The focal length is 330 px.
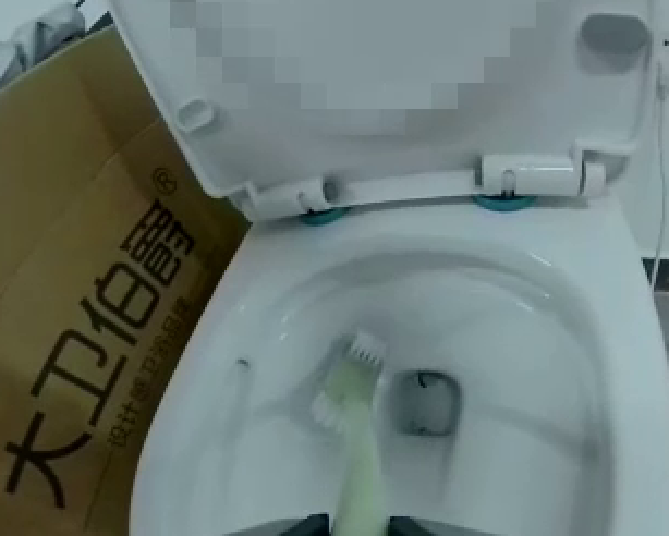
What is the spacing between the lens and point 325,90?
24.5 centimetres

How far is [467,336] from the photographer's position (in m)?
0.310

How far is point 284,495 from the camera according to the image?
250mm

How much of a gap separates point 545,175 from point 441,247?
0.097 m

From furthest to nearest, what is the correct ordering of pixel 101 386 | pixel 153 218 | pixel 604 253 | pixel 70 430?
pixel 153 218
pixel 101 386
pixel 70 430
pixel 604 253

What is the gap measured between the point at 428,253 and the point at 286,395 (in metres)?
0.192

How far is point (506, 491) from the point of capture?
212mm

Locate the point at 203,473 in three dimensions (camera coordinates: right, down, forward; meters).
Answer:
(-0.110, 0.159, 0.223)

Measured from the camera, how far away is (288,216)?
1.060 feet

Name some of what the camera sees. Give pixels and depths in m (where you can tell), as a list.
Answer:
- drain (426, 399): 0.432 m
- brush (351, 513)
- bowl (650, 447): 0.107 m

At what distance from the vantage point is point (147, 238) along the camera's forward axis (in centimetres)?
36.1

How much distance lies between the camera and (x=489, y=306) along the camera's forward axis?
0.284 metres

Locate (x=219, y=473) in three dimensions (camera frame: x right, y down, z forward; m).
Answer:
(-0.102, 0.167, 0.234)

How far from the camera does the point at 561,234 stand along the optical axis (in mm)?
220

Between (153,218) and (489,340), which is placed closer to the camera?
(489,340)

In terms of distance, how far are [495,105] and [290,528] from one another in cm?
25.8

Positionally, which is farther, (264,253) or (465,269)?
(264,253)

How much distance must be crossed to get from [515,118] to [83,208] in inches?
14.83
